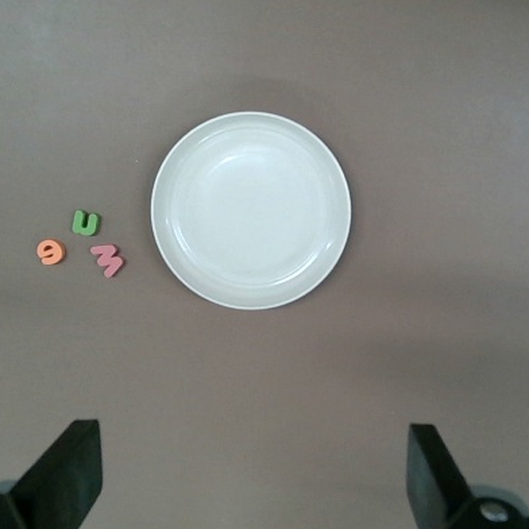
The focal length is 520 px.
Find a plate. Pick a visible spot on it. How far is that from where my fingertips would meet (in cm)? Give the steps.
Where the fingertips would meet: pixel (259, 435), depth ≈ 16.4 cm
Plate: pixel (250, 192), depth ≈ 53.4 cm
Ahead = object depth - fingertip depth = 53.4 - 16.4 = 37.0 cm
Right of the fingertips ≈ -3.3 cm
Down from the fingertips ≈ -11.4 cm
Straight-line distance = √(ahead² + right² + down²) = √(37.0² + (-3.3)² + (-11.4)²) = 38.9 cm
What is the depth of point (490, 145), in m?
0.53
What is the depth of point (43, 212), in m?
0.54
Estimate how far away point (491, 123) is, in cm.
53.0
